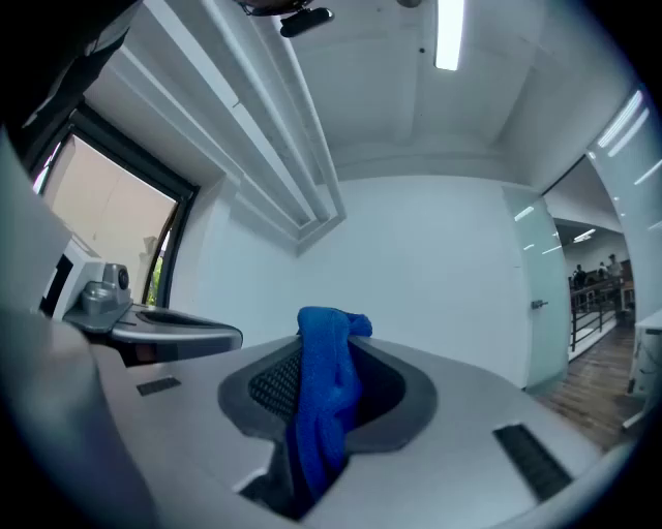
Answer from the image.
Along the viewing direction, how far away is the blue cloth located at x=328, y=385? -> 72mm
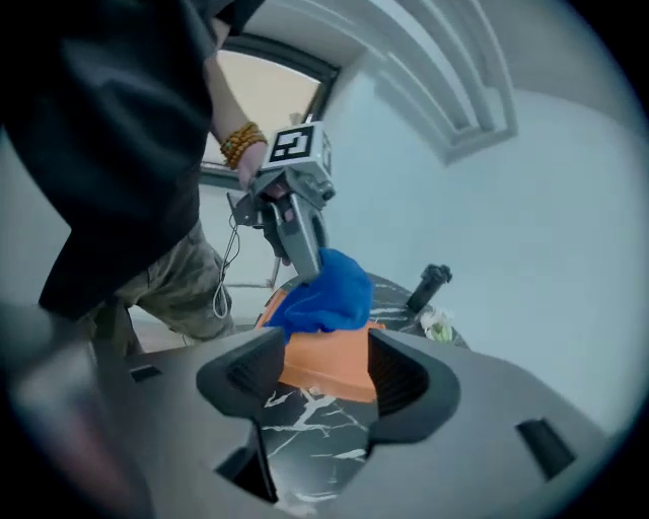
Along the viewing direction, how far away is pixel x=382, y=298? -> 570mm
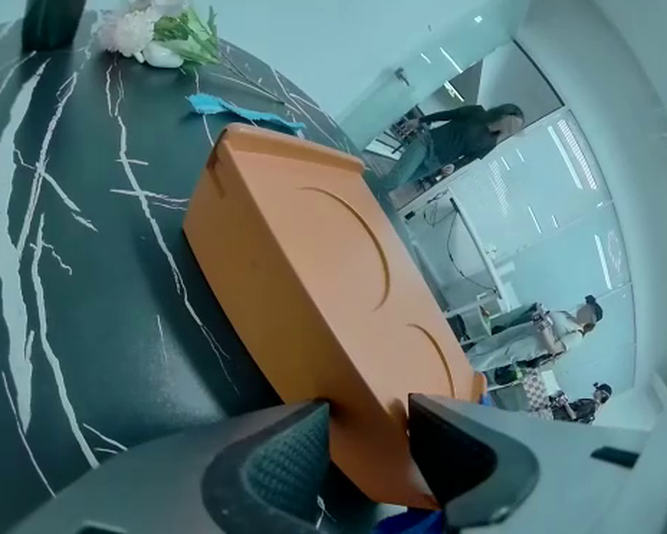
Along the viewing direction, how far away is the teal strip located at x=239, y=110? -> 234mm
